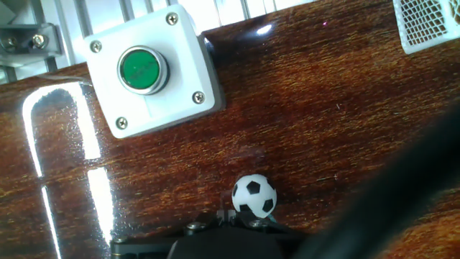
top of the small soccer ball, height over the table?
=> 35 mm.
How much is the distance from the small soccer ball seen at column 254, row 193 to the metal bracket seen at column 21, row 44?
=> 230 mm.
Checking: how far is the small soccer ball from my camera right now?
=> 245 mm.
